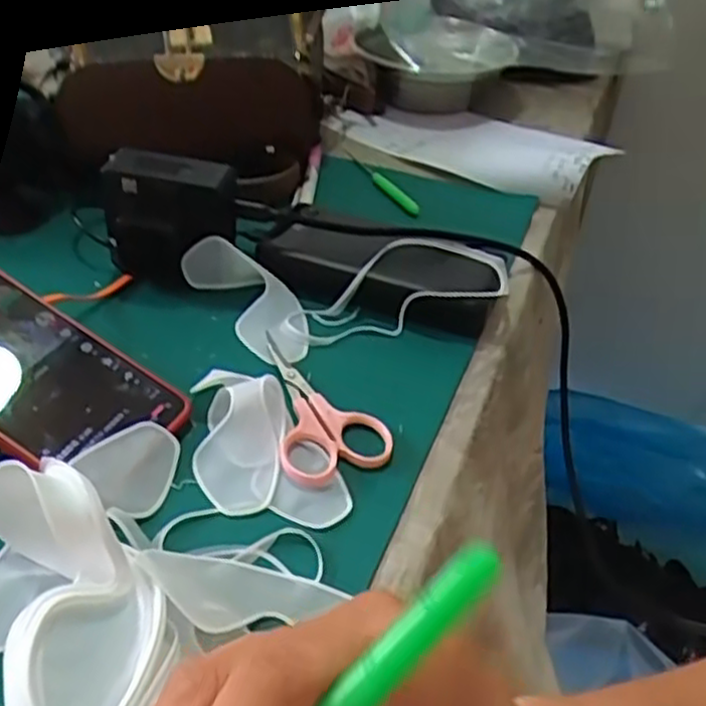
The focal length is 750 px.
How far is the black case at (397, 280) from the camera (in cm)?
46.3
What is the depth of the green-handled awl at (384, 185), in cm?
58.7
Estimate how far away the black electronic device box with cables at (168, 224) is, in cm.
46.6
